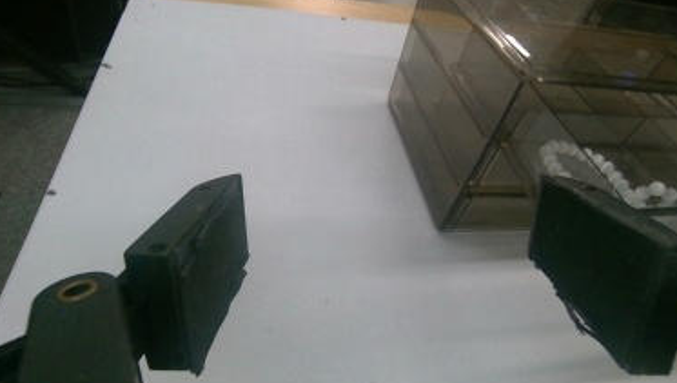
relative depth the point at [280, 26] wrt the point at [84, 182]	16.4cm.
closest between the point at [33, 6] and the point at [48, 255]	The point at [48, 255].
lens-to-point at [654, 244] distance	6.5cm.
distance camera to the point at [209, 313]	7.6cm.
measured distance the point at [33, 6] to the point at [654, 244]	146.6cm.
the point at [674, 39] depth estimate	24.5cm.
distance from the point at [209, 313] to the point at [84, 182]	18.4cm.
